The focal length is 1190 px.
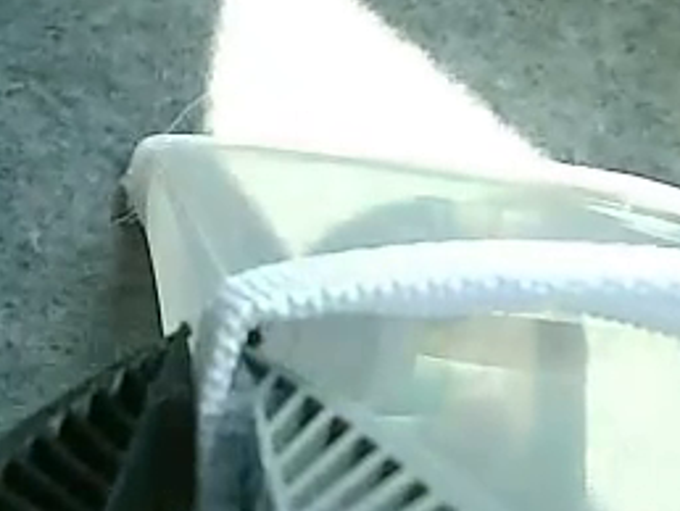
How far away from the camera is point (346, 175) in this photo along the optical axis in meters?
0.320

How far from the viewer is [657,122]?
0.350 metres

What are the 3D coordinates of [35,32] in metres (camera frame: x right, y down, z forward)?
(-0.083, -0.061, 0.316)

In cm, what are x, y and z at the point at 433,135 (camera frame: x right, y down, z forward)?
(2.6, -3.3, 33.3)

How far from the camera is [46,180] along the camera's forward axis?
305mm

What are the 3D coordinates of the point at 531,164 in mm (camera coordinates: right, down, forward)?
(53, -25, 337)

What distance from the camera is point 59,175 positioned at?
1.004 feet

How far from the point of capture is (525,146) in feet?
1.109

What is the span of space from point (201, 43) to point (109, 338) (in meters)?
0.088

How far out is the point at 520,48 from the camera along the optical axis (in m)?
0.348

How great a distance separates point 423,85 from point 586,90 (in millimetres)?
48

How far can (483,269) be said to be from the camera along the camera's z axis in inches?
5.37

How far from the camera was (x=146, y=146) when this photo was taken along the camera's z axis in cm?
31.3

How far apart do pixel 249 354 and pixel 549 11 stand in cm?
24.7

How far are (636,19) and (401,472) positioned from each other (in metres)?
0.278

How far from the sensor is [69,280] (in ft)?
0.977
